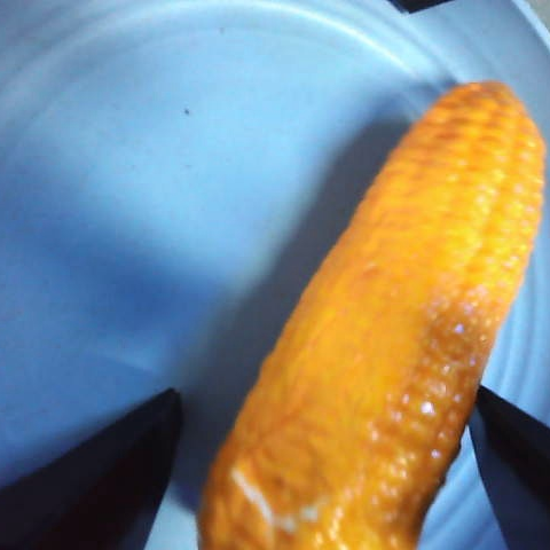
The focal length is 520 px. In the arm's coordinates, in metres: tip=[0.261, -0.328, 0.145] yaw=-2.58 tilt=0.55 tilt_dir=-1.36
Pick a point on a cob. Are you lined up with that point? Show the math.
Cob: pixel (327, 395)
Where the gripper would land: (330, 400)
Error right in the image ~ -0.005 m
Error up in the image ~ 0.003 m
Image right, in the arm's axes = (cos(yaw), sin(yaw)) = (cos(-2.58), sin(-2.58)) = (-0.846, -0.533)
Image up, in the arm's axes = (-sin(yaw), cos(yaw)) = (0.533, -0.846)
Move = error right * image right + error up * image up = -0.005 * (-0.846, -0.533) + 0.003 * (0.533, -0.846) = (0.006, 0.000) m
Target = tip + move = (0.261, -0.328) + (0.006, 0.000) = (0.267, -0.328) m
Distance to move = sqrt(0.006**2 + 0.000**2) = 0.006 m
Lined up (within 0.02 m)? 0.006 < 0.02, so yes
